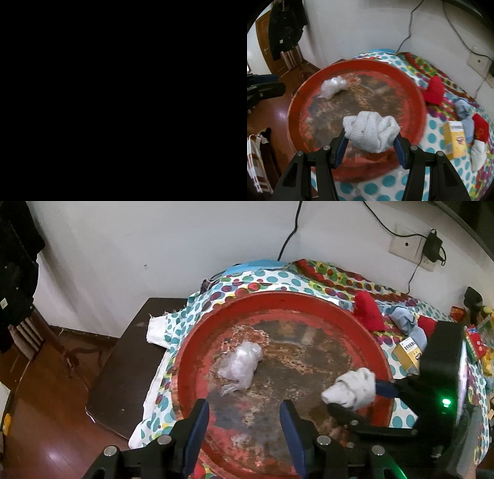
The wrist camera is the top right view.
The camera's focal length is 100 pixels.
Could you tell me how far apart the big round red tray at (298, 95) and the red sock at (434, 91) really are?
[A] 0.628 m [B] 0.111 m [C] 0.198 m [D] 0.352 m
D
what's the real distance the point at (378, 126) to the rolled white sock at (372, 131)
0.009 m.
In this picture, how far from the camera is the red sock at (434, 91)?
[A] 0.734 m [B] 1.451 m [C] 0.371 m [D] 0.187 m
D
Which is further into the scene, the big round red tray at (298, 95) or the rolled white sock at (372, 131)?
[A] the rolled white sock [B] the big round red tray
B
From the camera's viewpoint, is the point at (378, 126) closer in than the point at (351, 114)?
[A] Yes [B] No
A
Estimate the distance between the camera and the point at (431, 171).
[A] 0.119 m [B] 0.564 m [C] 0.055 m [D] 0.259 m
C
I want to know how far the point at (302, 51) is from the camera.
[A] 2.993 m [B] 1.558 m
B
